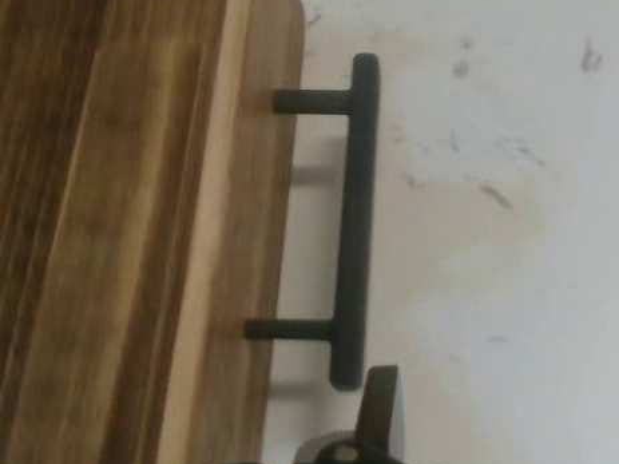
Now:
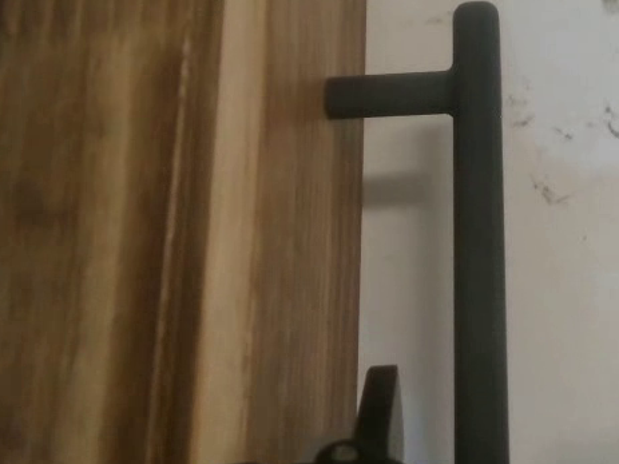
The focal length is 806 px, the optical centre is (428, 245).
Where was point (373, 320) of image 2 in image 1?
[292, 254]
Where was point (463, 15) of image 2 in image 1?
[359, 61]
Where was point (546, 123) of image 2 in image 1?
[413, 140]
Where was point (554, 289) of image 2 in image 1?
[410, 239]
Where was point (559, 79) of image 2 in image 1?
[423, 115]
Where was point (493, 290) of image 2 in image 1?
[367, 218]
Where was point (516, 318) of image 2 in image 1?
[385, 255]
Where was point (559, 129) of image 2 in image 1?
[421, 144]
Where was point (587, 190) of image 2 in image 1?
[436, 181]
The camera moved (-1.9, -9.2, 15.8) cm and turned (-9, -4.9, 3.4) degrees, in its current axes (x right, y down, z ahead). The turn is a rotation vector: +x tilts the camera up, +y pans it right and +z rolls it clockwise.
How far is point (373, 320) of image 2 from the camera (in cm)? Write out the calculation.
In image 1: (292, 254)
Lens distortion: small
With the camera's turn undone = (292, 254) rotated by (9, 4.9, -3.4) degrees = (358, 133)
Disparity in y = 133 − 320 = -187 px
Pixels from centre = 133 − 245 = -112 px
Depth = (focal length × move down − pixels from centre × move ahead) / disparity = (806 × (-9.2) − (-112) × 15.8) / (-187) = (-7415.2 − (-1769.6)) / (-187) = -5645.6 / (-187) = 30.2 cm
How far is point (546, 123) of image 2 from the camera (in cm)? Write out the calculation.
In image 1: (413, 140)
Lens distortion: small
With the camera's turn undone = (413, 140) rotated by (9, 4.9, -3.4) degrees = (472, 6)
Disparity in y = 6 − 123 = -117 px
Pixels from centre = 6 − 245 = -239 px
Depth = (focal length × move down − pixels from centre × move ahead) / disparity = (806 × (-9.2) − (-239) × 15.8) / (-117) = (-7415.2 − (-3776.2)) / (-117) = -3639 / (-117) = 31.1 cm
